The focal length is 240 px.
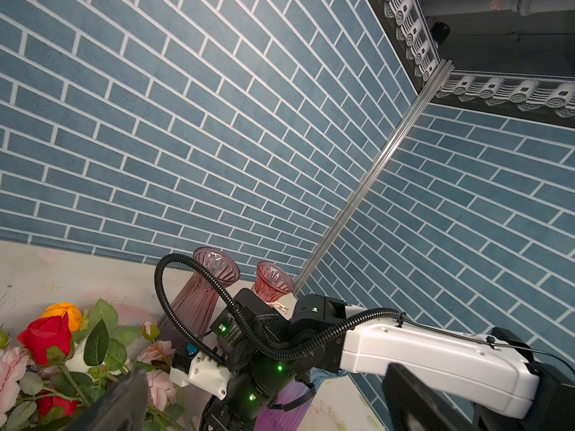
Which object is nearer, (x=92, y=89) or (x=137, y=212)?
(x=92, y=89)

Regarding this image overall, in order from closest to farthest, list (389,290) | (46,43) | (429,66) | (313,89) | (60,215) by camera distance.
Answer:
(46,43), (60,215), (313,89), (389,290), (429,66)

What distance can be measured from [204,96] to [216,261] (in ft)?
1.18

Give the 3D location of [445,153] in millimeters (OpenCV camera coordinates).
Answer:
(497, -178, 836)

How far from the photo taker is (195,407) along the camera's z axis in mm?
409

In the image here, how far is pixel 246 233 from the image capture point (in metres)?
0.82

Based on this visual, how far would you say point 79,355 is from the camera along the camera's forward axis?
320 millimetres

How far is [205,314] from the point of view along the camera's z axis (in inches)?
17.68

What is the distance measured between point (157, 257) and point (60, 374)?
16.16 inches

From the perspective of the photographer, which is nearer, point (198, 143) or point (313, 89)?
point (198, 143)

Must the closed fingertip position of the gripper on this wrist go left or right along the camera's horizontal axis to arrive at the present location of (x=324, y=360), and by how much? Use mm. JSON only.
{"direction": "right", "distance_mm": 48}

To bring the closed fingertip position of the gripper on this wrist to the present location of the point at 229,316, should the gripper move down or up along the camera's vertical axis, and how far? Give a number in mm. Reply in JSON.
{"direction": "down", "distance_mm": 59}

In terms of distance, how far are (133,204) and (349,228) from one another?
77.0 cm

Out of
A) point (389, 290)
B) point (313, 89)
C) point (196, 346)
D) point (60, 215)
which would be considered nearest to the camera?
point (196, 346)

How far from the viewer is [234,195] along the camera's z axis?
2.395 feet

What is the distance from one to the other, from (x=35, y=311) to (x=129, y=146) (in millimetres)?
349

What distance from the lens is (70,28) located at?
0.41 m

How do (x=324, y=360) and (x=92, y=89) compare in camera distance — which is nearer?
(x=324, y=360)

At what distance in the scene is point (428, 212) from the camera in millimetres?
819

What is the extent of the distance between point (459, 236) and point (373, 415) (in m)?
0.54

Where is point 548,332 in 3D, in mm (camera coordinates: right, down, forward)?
(581, 245, 580)

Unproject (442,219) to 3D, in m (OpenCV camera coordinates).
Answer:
(0.469, 0.018, 0.785)

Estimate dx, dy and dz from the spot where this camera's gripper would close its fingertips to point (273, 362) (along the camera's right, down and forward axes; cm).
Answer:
(-0.7, 10.0, 17.6)

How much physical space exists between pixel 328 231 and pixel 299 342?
806mm

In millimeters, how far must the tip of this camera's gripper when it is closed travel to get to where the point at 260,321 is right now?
199

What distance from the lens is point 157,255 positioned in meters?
0.68

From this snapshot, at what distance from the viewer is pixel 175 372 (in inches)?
12.07
